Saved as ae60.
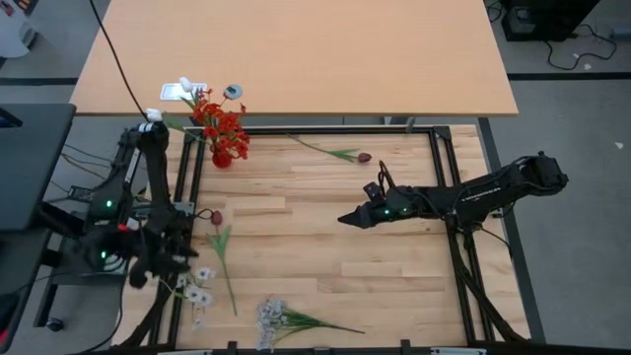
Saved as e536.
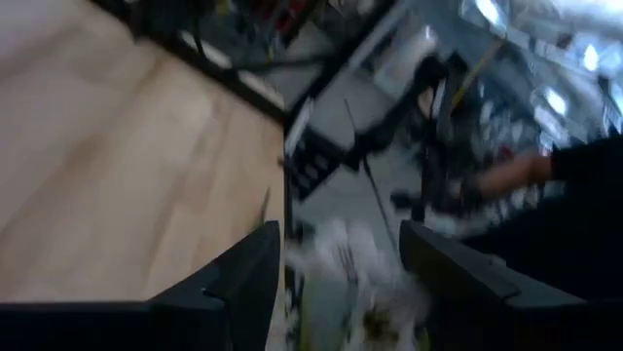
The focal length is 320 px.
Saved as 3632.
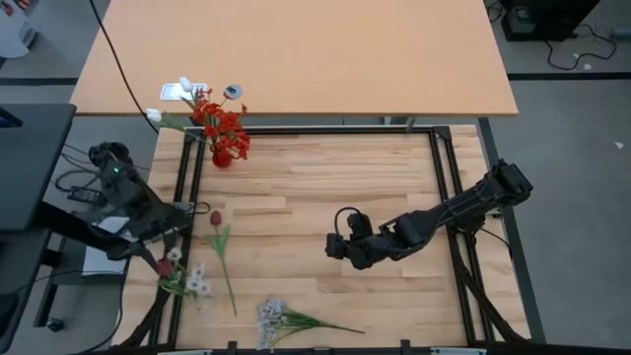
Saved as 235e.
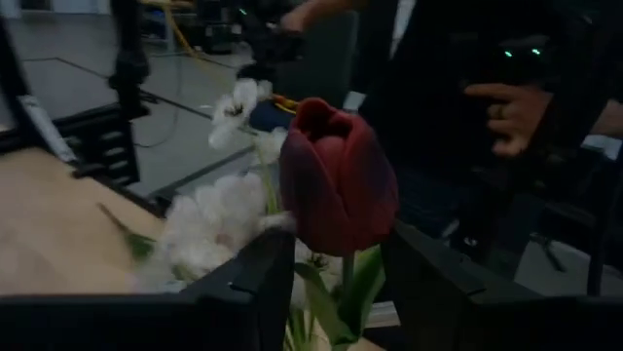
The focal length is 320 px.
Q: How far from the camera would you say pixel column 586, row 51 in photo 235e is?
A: 0.175 meters.
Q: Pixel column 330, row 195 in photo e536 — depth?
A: 2.591 meters.
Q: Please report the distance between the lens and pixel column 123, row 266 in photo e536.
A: 0.351 meters.
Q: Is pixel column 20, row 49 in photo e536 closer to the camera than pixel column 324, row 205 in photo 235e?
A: No.
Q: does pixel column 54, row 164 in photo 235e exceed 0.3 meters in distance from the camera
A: Yes.
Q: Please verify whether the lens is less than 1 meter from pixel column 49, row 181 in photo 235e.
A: Yes.
